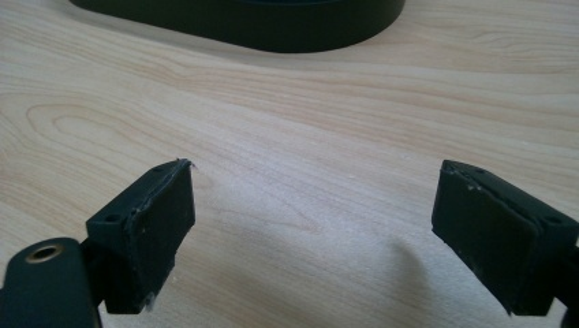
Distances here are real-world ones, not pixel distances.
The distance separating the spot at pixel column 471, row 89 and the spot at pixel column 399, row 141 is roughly 55 mm.
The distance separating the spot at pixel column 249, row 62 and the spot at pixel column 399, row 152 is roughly 102 mm.
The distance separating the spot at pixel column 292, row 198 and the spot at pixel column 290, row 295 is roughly 38 mm.
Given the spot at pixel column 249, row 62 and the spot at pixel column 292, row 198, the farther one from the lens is the spot at pixel column 249, row 62.
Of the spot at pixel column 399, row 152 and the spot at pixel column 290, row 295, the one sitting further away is the spot at pixel column 399, row 152.
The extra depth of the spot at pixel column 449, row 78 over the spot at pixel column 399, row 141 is 22 mm.
